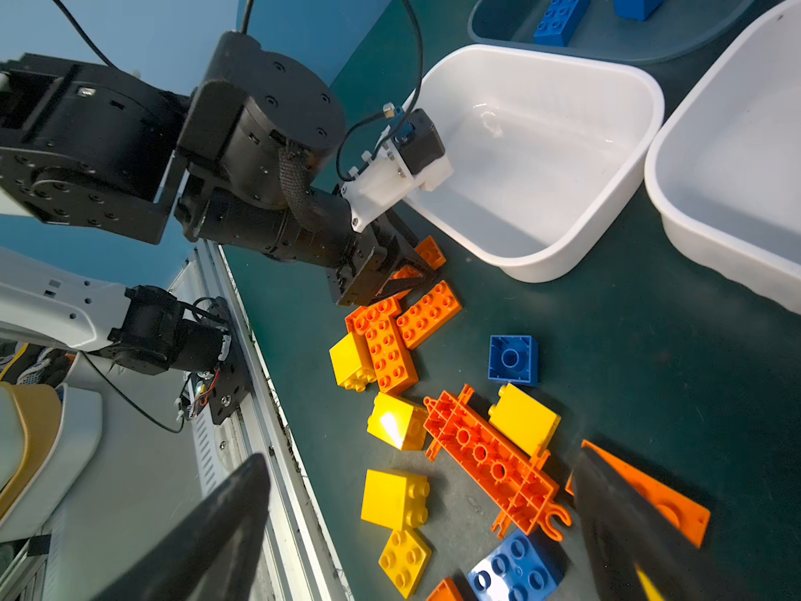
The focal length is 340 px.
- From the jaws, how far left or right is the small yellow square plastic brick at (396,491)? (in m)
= left: 0.010
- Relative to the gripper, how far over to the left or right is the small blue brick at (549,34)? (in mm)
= right: 147
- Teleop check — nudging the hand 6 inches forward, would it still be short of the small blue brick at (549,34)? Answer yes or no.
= Yes.
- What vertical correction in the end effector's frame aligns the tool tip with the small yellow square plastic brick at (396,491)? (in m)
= down: 0.160
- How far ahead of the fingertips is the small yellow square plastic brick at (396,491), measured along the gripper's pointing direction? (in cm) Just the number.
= 9.6
